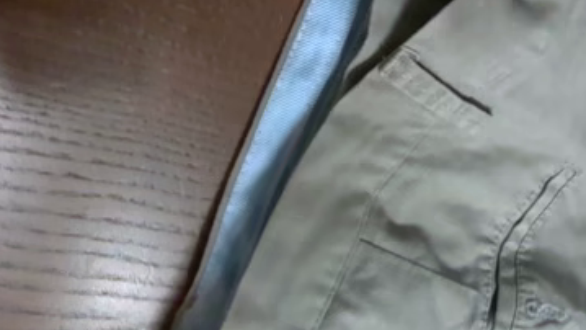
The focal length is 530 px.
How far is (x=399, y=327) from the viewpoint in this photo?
22.0 cm

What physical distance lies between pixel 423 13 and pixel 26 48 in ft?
0.403

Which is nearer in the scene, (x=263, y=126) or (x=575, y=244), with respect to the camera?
(x=263, y=126)

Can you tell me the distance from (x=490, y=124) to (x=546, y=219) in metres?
0.062

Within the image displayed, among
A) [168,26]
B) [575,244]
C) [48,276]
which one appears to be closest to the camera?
[168,26]

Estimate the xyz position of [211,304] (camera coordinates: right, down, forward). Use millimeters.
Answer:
(-30, 52, 198)

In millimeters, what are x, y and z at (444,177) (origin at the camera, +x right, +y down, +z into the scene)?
(61, 5, 207)

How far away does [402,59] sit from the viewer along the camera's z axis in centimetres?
18.2

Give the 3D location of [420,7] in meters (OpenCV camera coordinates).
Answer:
(0.044, -0.054, 0.178)

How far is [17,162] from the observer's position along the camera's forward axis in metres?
0.164

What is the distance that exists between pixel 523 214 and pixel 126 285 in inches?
6.50

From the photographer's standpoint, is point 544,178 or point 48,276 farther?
point 544,178

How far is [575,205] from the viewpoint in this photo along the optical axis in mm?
236

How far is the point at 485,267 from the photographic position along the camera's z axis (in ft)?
0.746

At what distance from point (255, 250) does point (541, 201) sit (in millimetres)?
128

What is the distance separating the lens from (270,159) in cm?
18.7

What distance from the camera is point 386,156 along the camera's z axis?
196 millimetres

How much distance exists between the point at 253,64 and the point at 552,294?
7.19 inches

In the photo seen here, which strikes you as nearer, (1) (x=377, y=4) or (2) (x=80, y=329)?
(1) (x=377, y=4)

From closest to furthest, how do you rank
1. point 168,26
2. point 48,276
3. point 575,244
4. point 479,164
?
point 168,26 < point 48,276 < point 479,164 < point 575,244

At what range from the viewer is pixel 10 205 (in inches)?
6.65

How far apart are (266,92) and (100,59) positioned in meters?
0.052

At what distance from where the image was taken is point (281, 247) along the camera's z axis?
0.197 m
